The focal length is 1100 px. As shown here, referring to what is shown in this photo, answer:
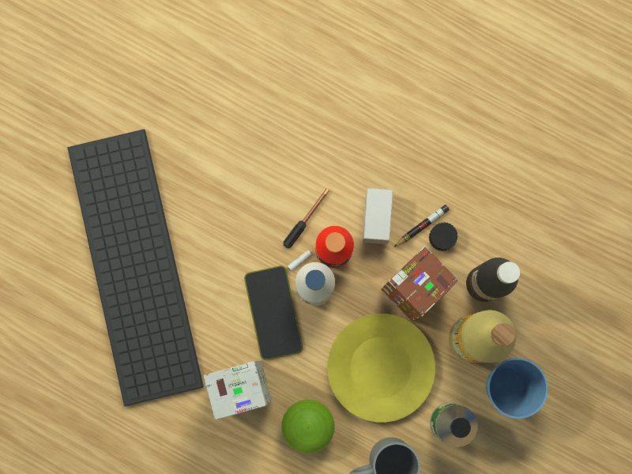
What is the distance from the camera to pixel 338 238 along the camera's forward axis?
1.677 metres

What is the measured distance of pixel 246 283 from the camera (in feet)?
5.851

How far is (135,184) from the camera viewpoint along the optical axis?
179.2cm

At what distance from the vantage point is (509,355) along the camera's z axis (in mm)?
1779

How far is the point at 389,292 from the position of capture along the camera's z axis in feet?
5.630

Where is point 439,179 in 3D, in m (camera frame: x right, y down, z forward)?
(0.204, -0.095, 1.811)

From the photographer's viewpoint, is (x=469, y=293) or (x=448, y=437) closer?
(x=448, y=437)

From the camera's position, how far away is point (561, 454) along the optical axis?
1.762m

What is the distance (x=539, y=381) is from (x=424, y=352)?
0.617 ft

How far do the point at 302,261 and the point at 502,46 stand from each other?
492 mm

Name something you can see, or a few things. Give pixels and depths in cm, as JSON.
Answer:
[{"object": "cup", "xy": [517, 388], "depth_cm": 176.9}, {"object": "bottle", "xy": [334, 246], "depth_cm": 167.6}]

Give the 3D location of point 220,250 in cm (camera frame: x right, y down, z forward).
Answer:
(-15.6, 2.3, 179.7)

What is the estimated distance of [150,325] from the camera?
1767 millimetres

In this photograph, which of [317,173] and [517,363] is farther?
[317,173]

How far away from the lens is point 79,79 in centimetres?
182.9

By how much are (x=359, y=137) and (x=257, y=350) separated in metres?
0.390

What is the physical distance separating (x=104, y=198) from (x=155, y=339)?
24.4 centimetres
